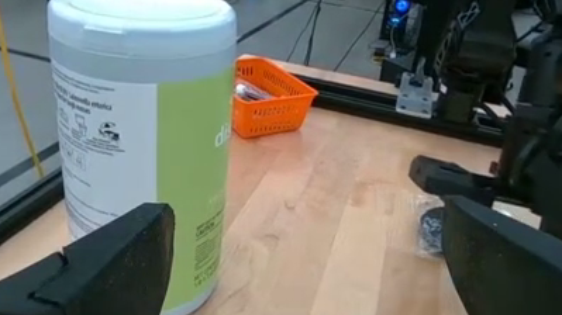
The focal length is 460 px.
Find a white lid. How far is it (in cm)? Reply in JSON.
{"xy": [140, 21], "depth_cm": 22.8}
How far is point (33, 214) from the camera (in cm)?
40.7
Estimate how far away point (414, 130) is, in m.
0.649
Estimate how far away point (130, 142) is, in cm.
24.7
